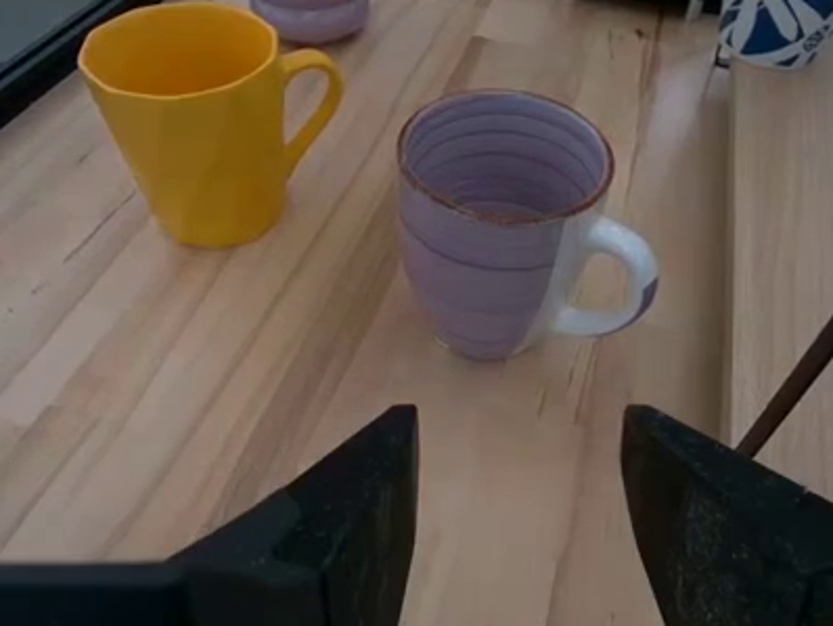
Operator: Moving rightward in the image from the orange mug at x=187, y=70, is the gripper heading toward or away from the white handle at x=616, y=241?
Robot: Toward.
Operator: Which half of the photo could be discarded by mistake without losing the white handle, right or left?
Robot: Left.
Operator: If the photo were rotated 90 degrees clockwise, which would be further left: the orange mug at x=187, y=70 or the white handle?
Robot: The white handle.
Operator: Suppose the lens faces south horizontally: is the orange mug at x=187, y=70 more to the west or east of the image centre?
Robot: East.
